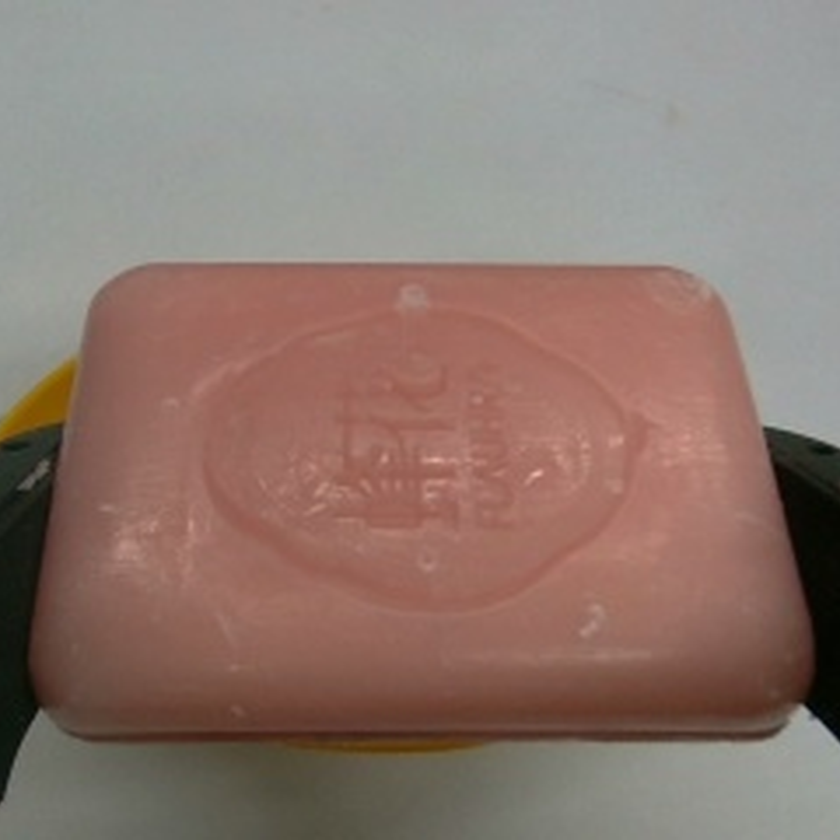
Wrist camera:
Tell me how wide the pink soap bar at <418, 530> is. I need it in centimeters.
4.9 centimeters

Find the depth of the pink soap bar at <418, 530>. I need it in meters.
0.072 meters

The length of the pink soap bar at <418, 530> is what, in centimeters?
7.3 centimeters

